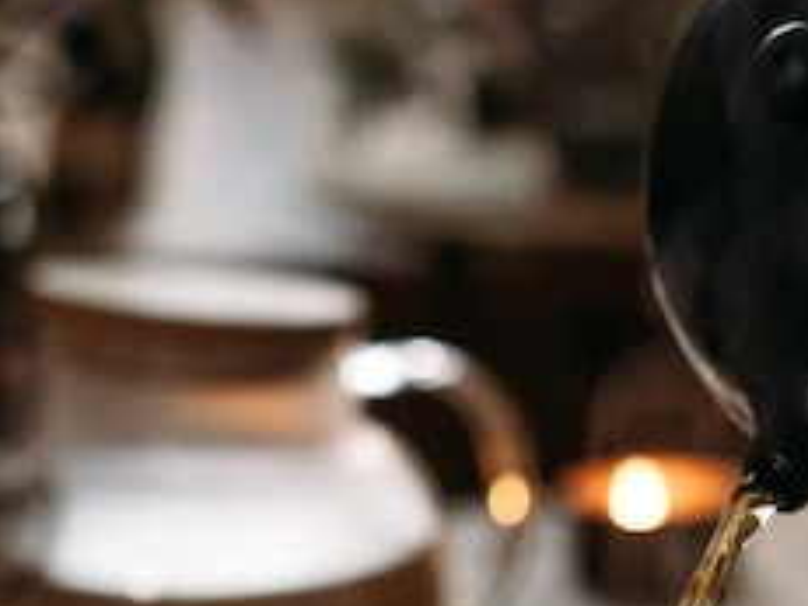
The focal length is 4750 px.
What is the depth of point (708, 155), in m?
0.652
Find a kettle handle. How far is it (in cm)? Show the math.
Pixel: (470, 408)
Edge pixels: (369, 341), (536, 488)
Span in pixels = sqrt((536 - 369)^2 + (488 - 341)^2) = 222 px
True span ≈ 5.1 cm
Distance from the camera = focal length * true span / span in pixels = 4750 * 5.1 / 222 = 109.1 cm
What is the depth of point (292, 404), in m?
1.085
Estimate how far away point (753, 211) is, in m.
0.644
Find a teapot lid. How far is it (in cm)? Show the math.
Pixel: (194, 317)
Edge pixels: (40, 306), (362, 327)
Span in pixels = sqrt((362 - 40)^2 + (327 - 306)^2) = 323 px
True span ≈ 7.4 cm
Distance from the camera = focal length * true span / span in pixels = 4750 * 7.4 / 323 = 108.8 cm
